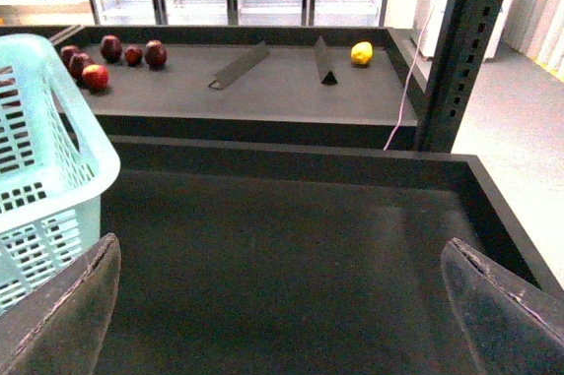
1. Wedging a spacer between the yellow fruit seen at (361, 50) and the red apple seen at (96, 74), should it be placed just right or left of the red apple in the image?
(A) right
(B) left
(A)
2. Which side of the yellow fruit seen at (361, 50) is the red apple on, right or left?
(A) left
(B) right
(A)
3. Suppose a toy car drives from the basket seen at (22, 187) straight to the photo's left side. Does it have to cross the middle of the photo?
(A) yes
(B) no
(B)
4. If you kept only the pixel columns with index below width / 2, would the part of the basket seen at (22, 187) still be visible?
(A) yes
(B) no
(A)
